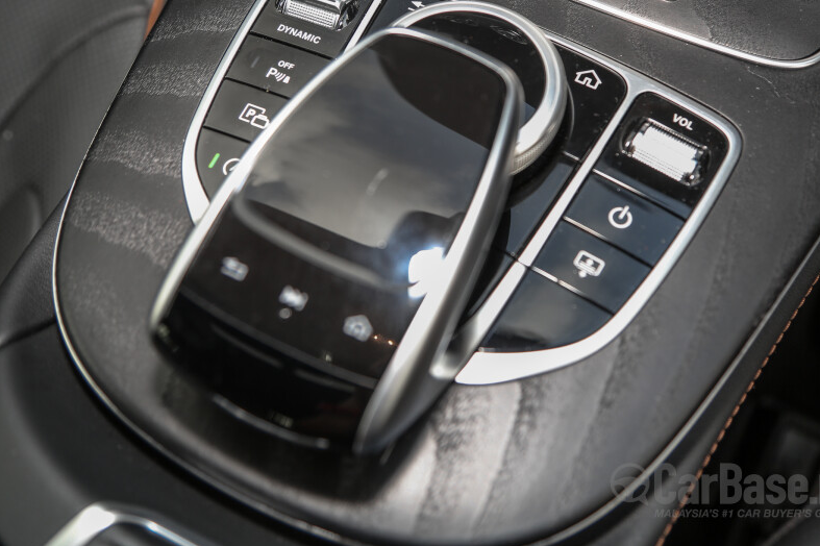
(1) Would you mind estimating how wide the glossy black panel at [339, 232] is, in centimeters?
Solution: Approximately 8.3 cm.
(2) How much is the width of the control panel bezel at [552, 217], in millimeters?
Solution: My estimate is 146 mm.
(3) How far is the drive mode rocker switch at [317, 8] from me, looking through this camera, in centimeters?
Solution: 42.9 cm, roughly.
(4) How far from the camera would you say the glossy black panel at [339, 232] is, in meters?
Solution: I'd estimate 0.366 m.
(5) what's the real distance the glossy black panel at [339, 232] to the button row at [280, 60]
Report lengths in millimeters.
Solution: I get 82 mm.
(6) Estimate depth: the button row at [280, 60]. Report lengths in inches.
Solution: Roughly 16.6 in from the viewpoint.
